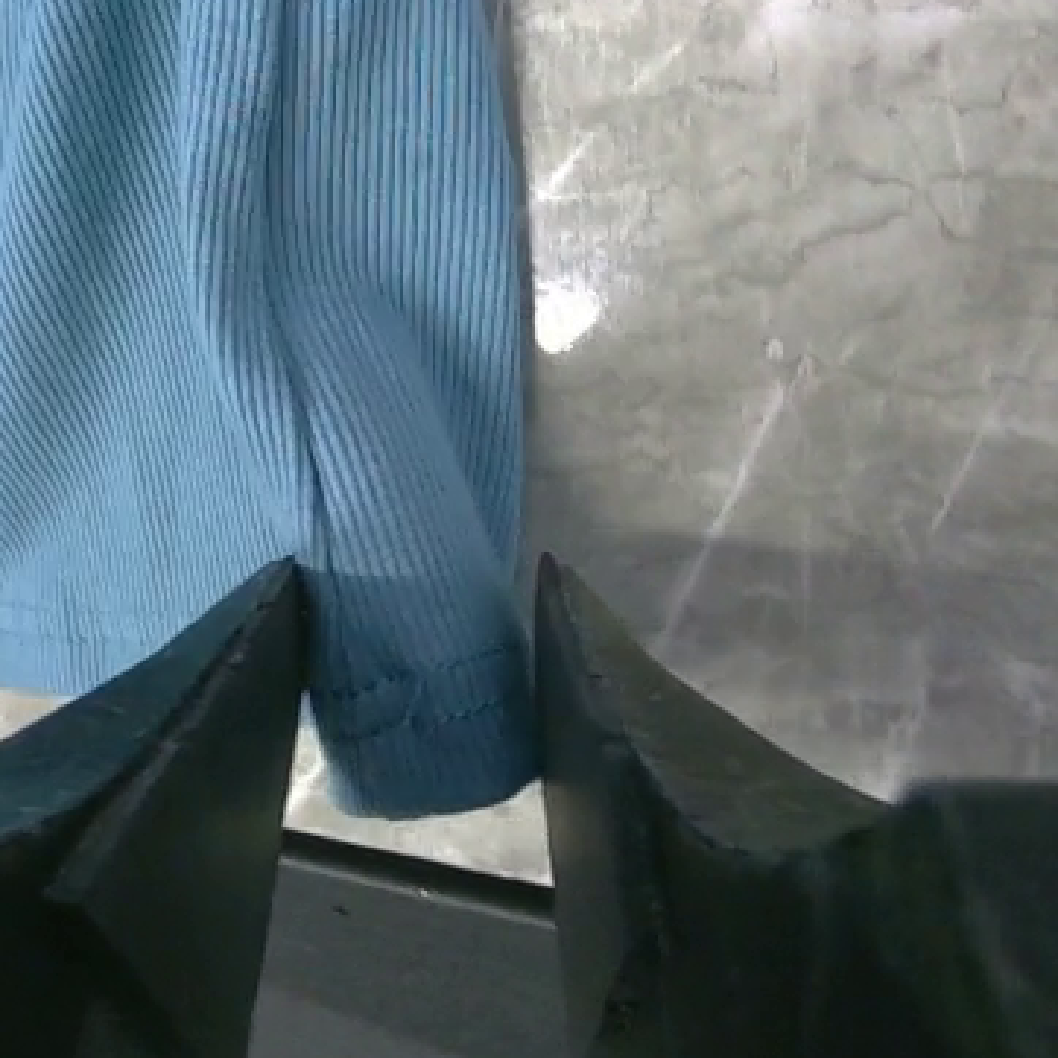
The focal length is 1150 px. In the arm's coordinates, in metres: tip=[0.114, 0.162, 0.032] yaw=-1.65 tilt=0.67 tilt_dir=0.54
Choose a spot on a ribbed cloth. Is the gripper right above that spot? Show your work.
Ribbed cloth: at (7, 197)
Going straight down, the gripper lands at: (415, 596)
Error right in the picture ≈ -0.070 m
Error up in the picture ≈ 0.048 m
Picture right, in the arm's axes = (cos(yaw), sin(yaw)) = (cos(-1.65), sin(-1.65)) = (-0.079, -0.997)
Picture up, in the arm's axes = (-sin(yaw), cos(yaw)) = (0.997, -0.079)
Move = error right · picture right + error up · picture up = -0.070 · (-0.079, -0.997) + 0.048 · (0.997, -0.079) = (0.053, 0.066) m
Goal = tip + move = (0.114, 0.162) + (0.053, 0.066) = (0.167, 0.228) m
Length of the move = √(0.053² + 0.066²) = 0.085 m
Lined up (within 0.02 m)? 0.085 ≥ 0.02, so no
